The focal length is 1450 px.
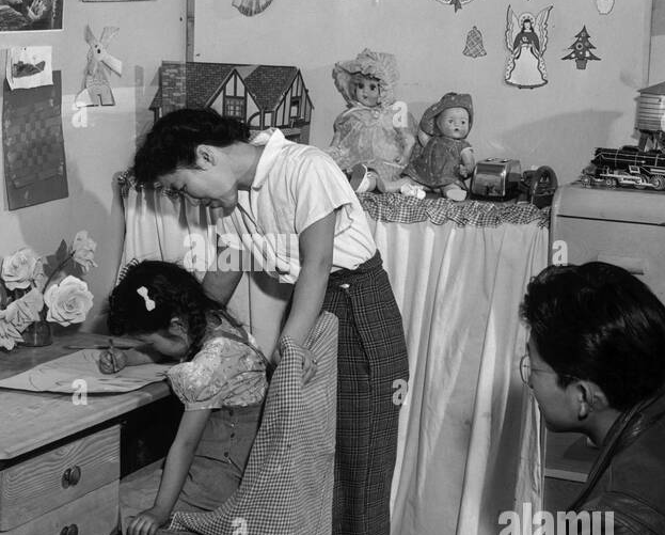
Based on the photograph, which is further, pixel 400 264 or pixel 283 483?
pixel 400 264

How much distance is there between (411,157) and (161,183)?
2.96 ft

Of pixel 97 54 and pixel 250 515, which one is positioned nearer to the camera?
pixel 250 515

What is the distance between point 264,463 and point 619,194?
1149 mm

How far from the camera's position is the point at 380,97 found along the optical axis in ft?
13.7

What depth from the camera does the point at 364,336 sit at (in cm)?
363

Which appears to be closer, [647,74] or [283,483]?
[283,483]

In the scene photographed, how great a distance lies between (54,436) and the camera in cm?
303

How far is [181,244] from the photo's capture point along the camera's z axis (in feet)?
13.7

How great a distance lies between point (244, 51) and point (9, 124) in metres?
0.96

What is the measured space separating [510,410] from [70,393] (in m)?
1.18

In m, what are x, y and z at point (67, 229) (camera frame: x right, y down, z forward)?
(-0.74, -0.11, 4.01)

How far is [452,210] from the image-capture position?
12.7ft

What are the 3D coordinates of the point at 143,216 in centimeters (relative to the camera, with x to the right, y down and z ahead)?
(-55, -15, 417)

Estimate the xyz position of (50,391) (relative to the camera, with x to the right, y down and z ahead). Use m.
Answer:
(-0.65, 0.29, 3.33)

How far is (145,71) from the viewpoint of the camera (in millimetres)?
4318

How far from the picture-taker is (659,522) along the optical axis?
6.61 ft

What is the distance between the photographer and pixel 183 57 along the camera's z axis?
177 inches

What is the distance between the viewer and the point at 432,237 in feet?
12.6

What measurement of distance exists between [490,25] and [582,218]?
0.78 metres

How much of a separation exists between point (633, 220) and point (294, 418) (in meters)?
1.03
